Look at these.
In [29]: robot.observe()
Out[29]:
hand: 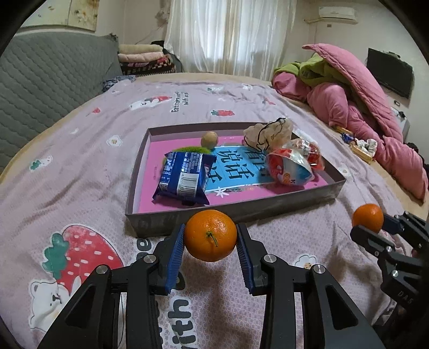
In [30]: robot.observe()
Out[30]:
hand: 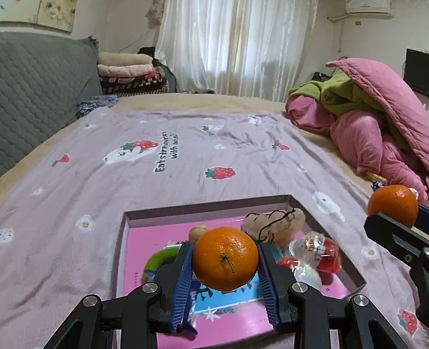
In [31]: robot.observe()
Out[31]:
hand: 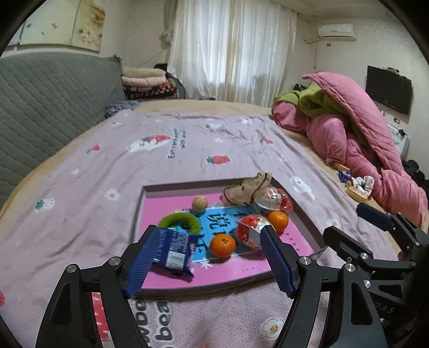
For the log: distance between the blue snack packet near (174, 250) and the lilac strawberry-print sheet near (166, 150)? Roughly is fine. 396 millimetres
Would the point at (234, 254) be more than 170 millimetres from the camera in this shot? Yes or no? yes
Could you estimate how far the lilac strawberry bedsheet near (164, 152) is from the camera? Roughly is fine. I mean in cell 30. 561 millimetres
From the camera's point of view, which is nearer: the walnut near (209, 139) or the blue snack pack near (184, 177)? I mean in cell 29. the blue snack pack
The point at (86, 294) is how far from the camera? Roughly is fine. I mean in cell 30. 198 millimetres
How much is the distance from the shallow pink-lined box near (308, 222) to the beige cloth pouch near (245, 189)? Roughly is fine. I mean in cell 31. 137 millimetres
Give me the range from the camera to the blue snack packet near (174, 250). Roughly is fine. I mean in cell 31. 204 millimetres
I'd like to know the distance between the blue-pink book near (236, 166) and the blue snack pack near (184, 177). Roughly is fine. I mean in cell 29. 102 millimetres
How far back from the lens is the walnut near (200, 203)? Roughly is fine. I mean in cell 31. 301 millimetres
